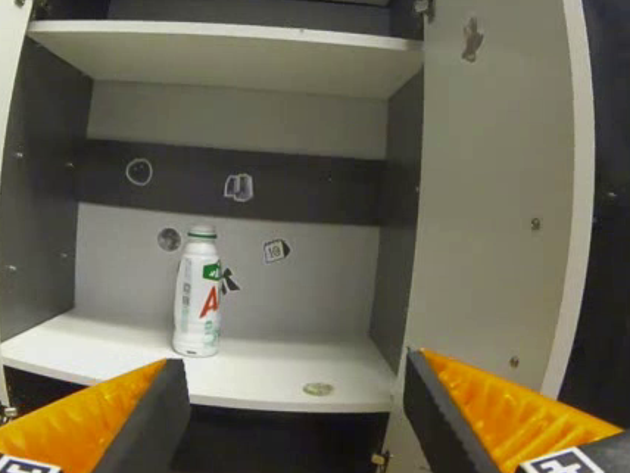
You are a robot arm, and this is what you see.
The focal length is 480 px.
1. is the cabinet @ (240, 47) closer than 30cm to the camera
nope
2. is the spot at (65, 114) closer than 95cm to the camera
yep
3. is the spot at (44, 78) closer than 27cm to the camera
nope
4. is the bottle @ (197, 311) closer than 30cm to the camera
nope
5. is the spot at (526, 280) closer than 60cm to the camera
yep
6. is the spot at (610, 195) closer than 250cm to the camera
yep
